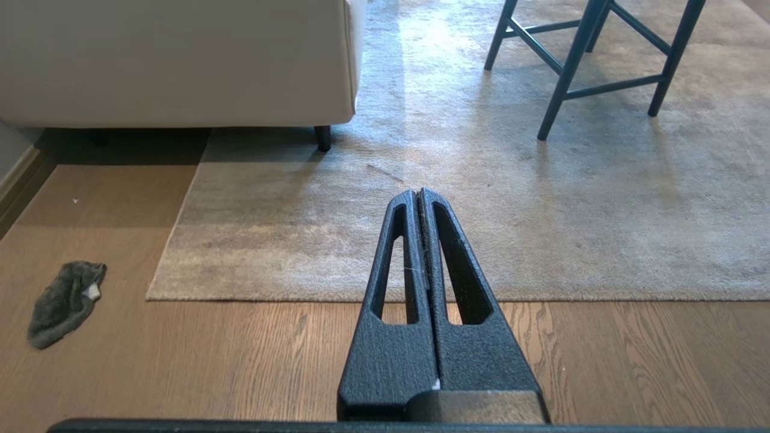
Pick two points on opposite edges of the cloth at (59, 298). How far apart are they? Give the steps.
True size ~ 10.0 cm
Opposite edges: (45, 288), (86, 318)
Size in pixels = sqrt((86 - 45)**2 + (318 - 288)**2) = 51 px
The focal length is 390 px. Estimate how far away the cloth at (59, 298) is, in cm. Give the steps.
Depth = focal length * true size / size in pixels = 390 * 10.0 / 51 = 76.5 cm
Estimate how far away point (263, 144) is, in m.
1.082
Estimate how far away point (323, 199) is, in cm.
96.7
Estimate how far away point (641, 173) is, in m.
1.014
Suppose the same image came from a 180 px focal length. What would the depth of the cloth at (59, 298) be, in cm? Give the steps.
Depth = focal length * true size / size in pixels = 180 * 10.0 / 51 = 35.3 cm
